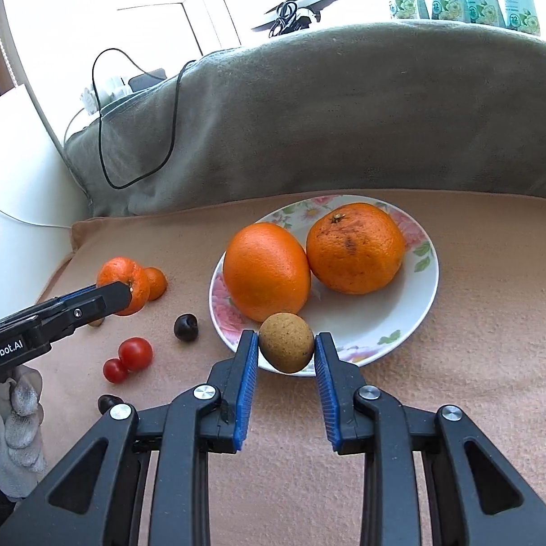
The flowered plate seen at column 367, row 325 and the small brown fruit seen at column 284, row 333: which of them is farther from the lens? The flowered plate
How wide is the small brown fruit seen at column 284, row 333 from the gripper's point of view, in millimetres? 23 mm
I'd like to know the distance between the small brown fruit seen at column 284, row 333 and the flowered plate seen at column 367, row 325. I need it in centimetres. 8.8 cm
